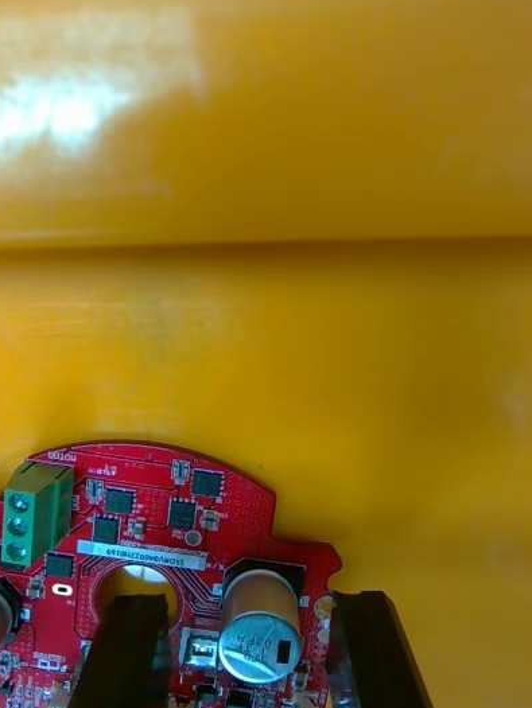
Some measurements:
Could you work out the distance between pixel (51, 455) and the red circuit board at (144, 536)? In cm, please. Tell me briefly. I get 2.7 cm.
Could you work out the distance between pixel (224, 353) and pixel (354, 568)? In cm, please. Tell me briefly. I get 5.9 cm.
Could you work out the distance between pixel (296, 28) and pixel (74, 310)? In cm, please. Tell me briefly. I get 6.4 cm.
